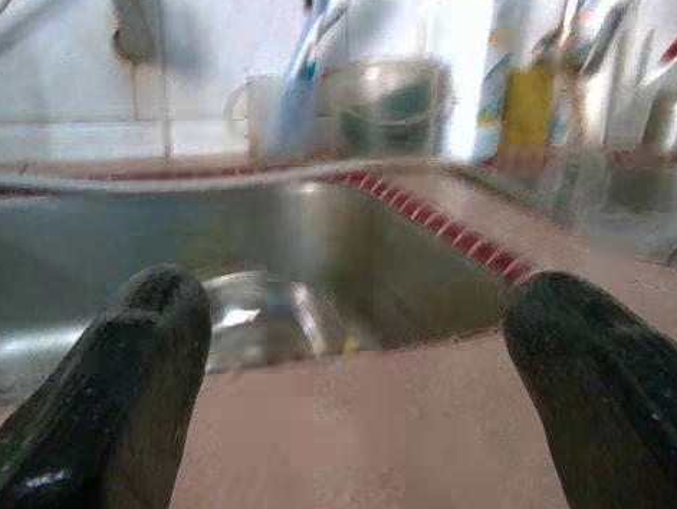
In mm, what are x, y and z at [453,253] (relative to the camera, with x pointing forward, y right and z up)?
(397, 78, 1)

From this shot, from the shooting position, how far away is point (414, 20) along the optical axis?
0.624m

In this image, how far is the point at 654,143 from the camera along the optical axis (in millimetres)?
733

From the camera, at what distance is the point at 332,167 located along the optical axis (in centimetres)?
54.2

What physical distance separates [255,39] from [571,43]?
1.154 feet

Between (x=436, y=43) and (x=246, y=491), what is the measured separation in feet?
1.689

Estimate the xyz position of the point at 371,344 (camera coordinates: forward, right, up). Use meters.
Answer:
(0.513, 0.029, -0.079)

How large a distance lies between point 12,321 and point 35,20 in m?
0.263

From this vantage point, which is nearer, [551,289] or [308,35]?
[551,289]

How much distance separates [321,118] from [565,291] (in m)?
0.488

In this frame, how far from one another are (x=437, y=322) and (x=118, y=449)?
1.223ft

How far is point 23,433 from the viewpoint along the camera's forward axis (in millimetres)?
60

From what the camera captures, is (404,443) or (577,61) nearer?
(404,443)

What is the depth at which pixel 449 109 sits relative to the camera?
58.5 centimetres

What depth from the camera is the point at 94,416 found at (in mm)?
61

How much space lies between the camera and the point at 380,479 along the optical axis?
171 mm

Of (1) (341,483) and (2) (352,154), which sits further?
(2) (352,154)

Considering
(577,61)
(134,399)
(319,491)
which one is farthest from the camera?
(577,61)

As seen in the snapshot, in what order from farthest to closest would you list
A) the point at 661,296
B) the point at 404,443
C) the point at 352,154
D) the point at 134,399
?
1. the point at 352,154
2. the point at 661,296
3. the point at 404,443
4. the point at 134,399

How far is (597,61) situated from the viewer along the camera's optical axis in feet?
2.091

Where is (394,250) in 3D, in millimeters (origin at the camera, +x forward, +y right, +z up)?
(474, 45, 3)

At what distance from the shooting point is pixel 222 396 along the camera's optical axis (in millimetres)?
207

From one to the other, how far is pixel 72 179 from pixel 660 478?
1.628 ft
